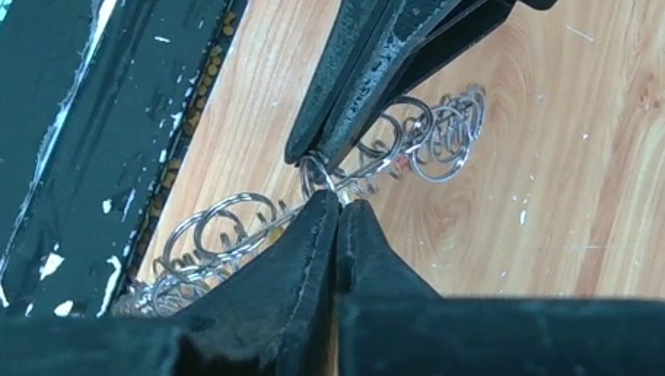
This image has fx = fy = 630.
### Camera-to-spot at pixel (169, 15) range in millimeters?
383

### Which one is farther, camera-wise: the spot at pixel (260, 152) or the spot at pixel (385, 267)?
spot at pixel (260, 152)

### For the spot at pixel (626, 127) and the spot at pixel (311, 264), how much farther from the camera is the first in millimeters?
307

### 200 mm: is the spot at pixel (576, 171) farther than that from the camera?
Yes

### how far is it the spot at pixel (164, 347) to the spot at pixel (169, 15)
Measure in millimeters.
376

